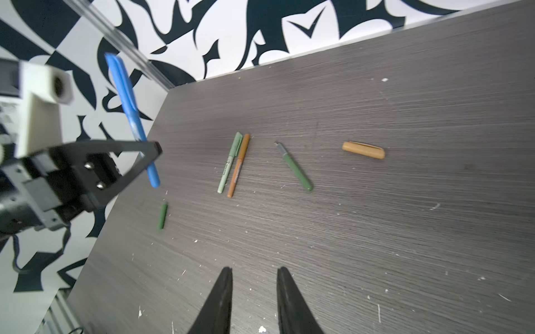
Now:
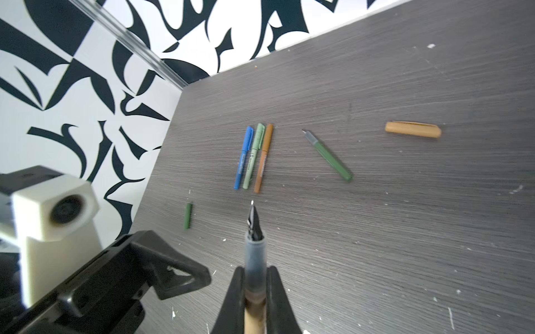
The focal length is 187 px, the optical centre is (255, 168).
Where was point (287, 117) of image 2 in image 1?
[263, 128]
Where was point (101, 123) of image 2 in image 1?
[80, 117]
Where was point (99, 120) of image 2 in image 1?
[79, 115]
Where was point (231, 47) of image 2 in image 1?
[217, 56]
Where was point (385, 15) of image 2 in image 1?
[352, 47]
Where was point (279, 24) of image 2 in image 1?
[263, 42]
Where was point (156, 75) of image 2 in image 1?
[142, 75]
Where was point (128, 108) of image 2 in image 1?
[110, 105]
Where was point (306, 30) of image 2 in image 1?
[286, 50]
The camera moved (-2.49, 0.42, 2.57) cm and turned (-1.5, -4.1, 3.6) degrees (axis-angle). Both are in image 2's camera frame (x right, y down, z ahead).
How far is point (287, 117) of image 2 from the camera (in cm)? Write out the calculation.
In image 1: (263, 128)
Lens distortion: small
Corrected for the turn = (263, 128) rotated by (1.5, 4.1, -3.6) degrees = (274, 122)
Disparity in x = 274 − 287 = -13 px
Pixels from centre = 274 − 255 = 19 px
Depth = (focal length × move right − pixels from centre × move ahead) / disparity = (187 × (-2.49) − 19 × 2.57) / (-13) = (-465.63 − 48.83) / (-13) = -514.46 / (-13) = 39.6 cm
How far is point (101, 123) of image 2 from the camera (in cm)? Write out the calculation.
In image 1: (80, 117)
Lens distortion: small
Corrected for the turn = (80, 117) rotated by (1.5, 4.1, -3.6) degrees = (100, 125)
Disparity in y = 125 − 123 = 2 px, too small to triangulate
Depth ≈ 58.9 cm
